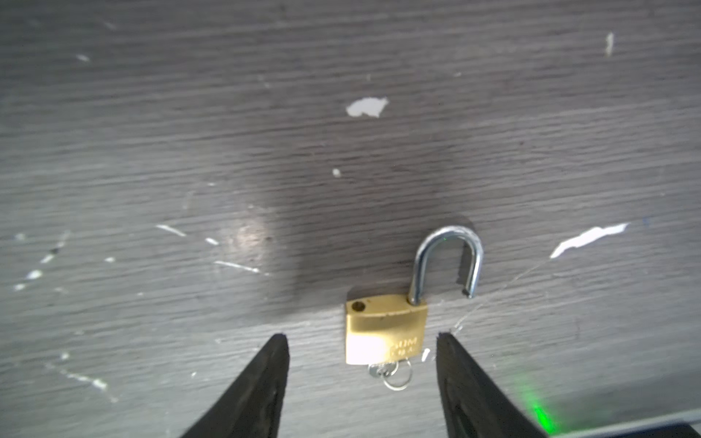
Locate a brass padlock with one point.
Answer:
(385, 329)

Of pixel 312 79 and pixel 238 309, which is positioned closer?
pixel 312 79

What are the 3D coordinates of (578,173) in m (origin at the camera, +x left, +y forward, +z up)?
(-0.086, 0.097, 0.013)

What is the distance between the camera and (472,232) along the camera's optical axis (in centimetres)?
10.0

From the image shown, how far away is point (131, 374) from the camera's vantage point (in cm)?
11.0

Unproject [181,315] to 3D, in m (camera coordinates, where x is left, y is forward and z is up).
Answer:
(0.073, 0.101, -0.041)

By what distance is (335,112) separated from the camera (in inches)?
3.10

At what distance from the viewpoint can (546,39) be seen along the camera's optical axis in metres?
0.078

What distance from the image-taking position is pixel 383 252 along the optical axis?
10.0 centimetres

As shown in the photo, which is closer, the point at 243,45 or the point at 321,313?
the point at 243,45

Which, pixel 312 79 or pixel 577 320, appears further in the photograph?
pixel 577 320

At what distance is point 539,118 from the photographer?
87 millimetres

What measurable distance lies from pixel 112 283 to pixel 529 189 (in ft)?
0.536

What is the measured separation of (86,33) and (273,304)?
0.318ft

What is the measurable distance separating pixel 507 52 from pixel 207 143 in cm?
9.9

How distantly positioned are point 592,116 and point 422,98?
0.210 feet

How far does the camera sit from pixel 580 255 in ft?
0.368

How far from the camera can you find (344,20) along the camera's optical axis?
0.229 ft

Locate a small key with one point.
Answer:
[380, 369]
